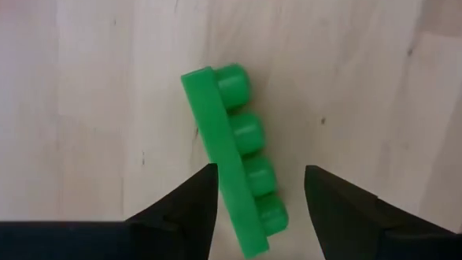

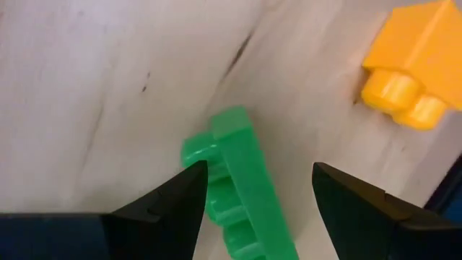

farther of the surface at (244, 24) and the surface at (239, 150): the surface at (244, 24)
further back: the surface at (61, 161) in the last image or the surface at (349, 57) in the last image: the surface at (349, 57) in the last image
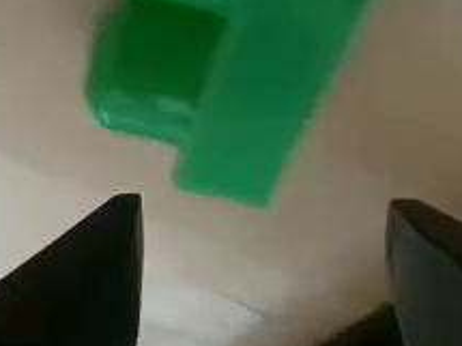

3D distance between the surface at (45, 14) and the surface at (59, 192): 5.7 cm
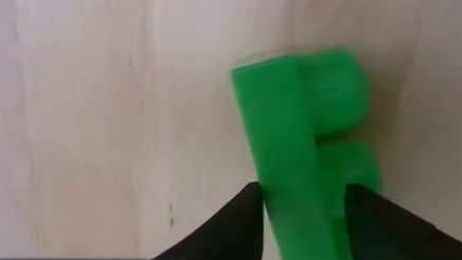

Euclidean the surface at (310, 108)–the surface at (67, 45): 8.4 cm
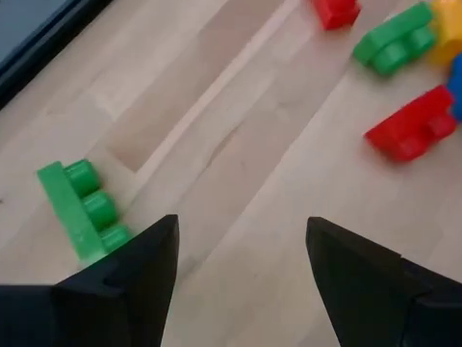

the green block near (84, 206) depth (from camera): 23.0 cm
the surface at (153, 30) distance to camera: 31.1 cm
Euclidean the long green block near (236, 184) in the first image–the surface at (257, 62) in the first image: 8.3 cm
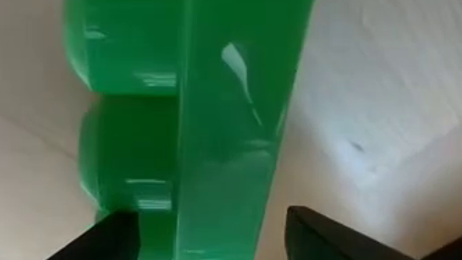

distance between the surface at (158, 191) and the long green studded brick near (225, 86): 2.7 cm
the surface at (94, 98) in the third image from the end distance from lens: 12.5 cm
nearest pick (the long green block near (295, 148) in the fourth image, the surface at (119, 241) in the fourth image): the long green block near (295, 148) in the fourth image
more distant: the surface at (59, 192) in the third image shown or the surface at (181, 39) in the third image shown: the surface at (59, 192) in the third image shown
